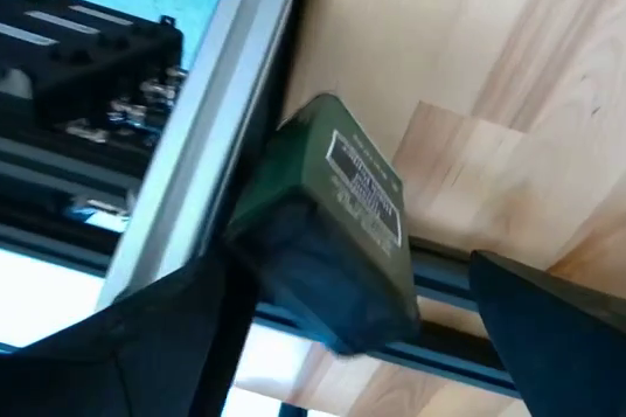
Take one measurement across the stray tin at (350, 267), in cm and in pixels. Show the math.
True size ≈ 7.4 cm
Edges: (264, 152), (405, 339)
Size in the image = √((405 - 264)² + (339 - 152)²) = 234 px
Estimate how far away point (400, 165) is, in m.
0.168
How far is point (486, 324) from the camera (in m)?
0.099
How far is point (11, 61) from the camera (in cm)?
19.5
